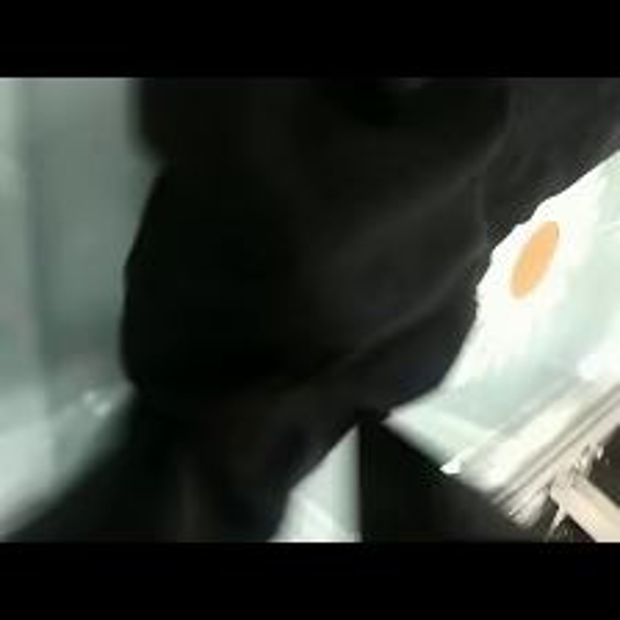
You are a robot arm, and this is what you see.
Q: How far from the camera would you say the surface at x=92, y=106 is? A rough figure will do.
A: about 132mm
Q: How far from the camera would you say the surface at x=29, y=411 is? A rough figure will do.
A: about 153mm
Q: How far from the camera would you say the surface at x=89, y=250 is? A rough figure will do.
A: about 146mm
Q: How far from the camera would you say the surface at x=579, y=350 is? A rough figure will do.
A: about 418mm
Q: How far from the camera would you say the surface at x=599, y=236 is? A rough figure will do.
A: about 354mm
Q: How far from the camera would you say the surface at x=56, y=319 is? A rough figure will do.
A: about 148mm
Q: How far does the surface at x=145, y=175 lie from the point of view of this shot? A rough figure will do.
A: about 147mm
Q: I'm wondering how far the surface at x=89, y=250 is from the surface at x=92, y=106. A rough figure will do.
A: about 31mm
